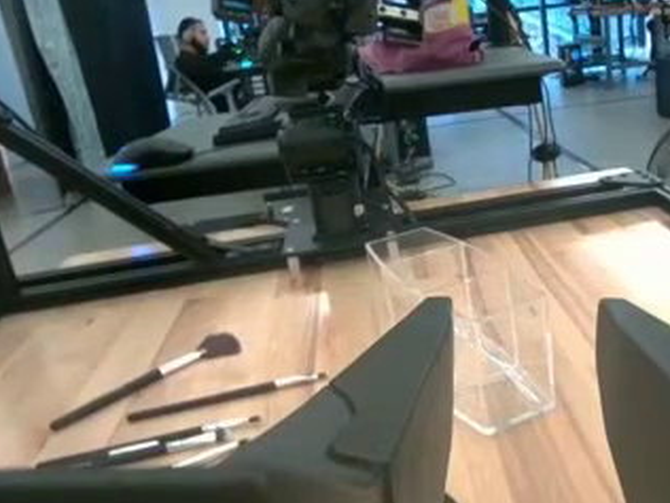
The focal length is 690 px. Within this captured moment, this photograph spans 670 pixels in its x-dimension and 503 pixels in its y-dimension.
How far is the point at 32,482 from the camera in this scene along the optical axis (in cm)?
4.0

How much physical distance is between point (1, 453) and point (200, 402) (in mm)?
132

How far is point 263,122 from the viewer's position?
4.006 feet

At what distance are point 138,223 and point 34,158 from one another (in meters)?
0.115

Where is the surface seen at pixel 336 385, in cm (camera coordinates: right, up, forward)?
(0.1, -1.4, 7.6)

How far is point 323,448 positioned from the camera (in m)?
0.064

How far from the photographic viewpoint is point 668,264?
0.595 m

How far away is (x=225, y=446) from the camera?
0.473 metres

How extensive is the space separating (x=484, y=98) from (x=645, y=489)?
3.425ft

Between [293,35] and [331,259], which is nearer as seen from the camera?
[293,35]

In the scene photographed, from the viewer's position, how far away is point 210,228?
3.038ft

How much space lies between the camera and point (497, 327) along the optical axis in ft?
1.785

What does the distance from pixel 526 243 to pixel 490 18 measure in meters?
0.867

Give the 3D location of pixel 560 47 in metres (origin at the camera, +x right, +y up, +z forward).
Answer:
(1.655, 1.500, 4.807)

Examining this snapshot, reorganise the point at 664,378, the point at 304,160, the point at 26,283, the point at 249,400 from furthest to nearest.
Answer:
the point at 26,283 > the point at 304,160 > the point at 249,400 > the point at 664,378

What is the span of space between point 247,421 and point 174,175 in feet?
2.357

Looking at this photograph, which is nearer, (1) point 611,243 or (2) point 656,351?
(2) point 656,351

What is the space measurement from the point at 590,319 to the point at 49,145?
0.556m

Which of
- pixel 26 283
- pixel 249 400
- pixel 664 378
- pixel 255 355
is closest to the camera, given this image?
pixel 664 378

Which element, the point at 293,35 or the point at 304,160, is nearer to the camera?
the point at 293,35

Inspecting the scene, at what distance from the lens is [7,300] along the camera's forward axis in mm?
788

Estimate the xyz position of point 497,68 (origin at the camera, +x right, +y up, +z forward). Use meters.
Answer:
(0.260, 0.292, 1.067)

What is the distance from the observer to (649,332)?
86 mm
